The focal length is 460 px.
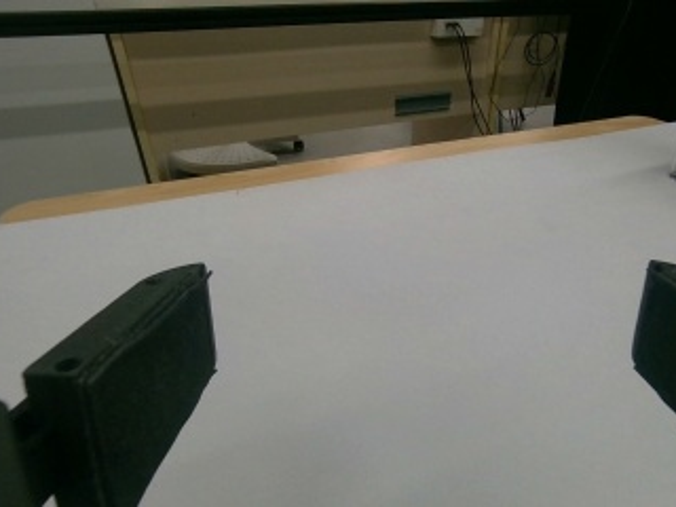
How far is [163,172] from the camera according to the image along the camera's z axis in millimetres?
1416

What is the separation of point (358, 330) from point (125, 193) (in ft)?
1.06

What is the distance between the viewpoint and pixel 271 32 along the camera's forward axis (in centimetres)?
129.9

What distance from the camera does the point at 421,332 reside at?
0.793 ft

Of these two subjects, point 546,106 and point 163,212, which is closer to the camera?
point 163,212

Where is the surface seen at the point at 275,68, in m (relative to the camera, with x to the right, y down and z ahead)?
(-0.179, -0.540, 1.355)

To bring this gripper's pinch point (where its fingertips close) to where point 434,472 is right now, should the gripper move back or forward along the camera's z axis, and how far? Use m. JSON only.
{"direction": "forward", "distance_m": 0.062}

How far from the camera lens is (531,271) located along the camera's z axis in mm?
284

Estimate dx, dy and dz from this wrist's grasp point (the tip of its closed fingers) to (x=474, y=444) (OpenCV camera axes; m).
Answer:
(0.037, 0.071, 0.071)

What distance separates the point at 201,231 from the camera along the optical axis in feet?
1.14

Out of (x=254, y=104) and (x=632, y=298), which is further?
(x=254, y=104)

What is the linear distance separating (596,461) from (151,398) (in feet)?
0.57

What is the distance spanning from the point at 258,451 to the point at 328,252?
0.15 meters

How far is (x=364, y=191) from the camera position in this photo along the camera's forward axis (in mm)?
397

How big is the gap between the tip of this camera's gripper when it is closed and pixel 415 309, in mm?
151

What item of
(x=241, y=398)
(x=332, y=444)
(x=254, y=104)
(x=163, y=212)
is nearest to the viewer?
(x=332, y=444)

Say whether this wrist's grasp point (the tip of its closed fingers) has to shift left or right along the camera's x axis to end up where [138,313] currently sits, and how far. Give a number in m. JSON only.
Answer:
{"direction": "left", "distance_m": 0.051}

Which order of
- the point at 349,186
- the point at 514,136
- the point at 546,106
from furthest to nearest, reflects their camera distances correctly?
the point at 546,106
the point at 514,136
the point at 349,186

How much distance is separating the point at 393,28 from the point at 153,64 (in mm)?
702

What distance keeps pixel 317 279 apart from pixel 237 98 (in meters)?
1.21

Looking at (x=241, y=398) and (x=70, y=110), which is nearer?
(x=241, y=398)

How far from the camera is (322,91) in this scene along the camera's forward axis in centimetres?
143.3

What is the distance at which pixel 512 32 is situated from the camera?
59.69 inches

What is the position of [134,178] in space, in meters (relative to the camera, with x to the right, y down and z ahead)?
(-0.582, -0.216, 1.365)

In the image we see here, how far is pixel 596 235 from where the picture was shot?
1.045 ft

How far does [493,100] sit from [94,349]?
176.8 centimetres

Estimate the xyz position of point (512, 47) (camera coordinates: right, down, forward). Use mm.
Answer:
(608, -718, 1546)
